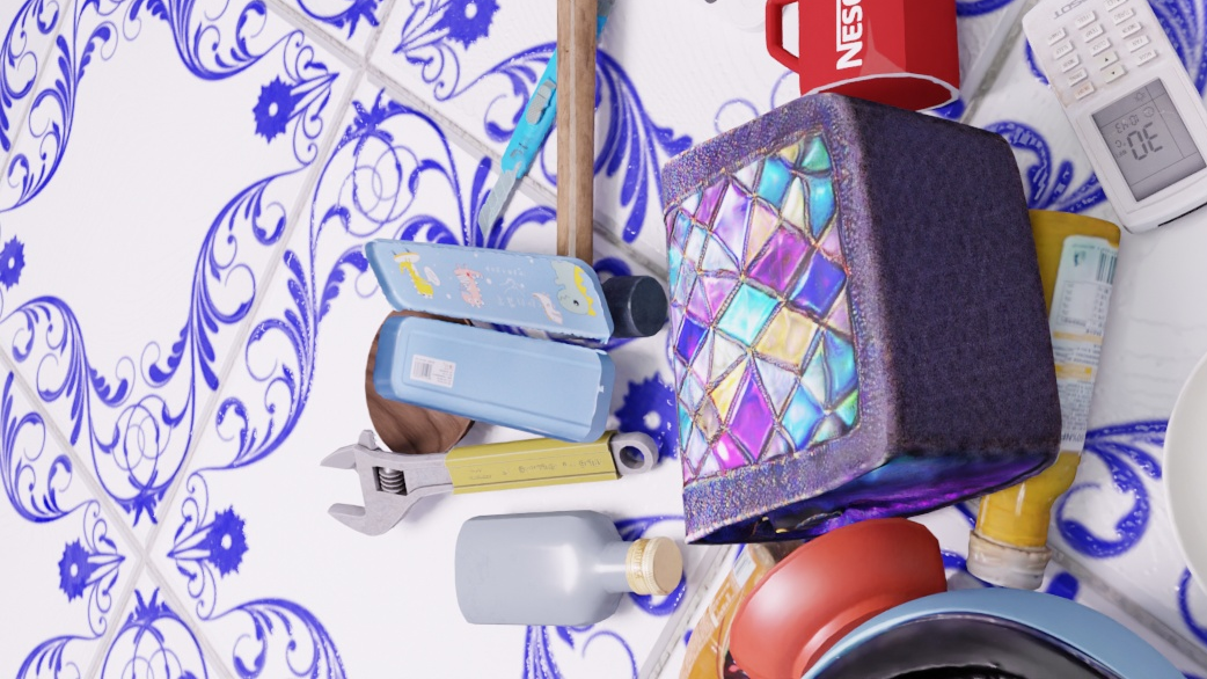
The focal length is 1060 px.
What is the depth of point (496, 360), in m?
0.69
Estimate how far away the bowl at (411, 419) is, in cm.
77.8
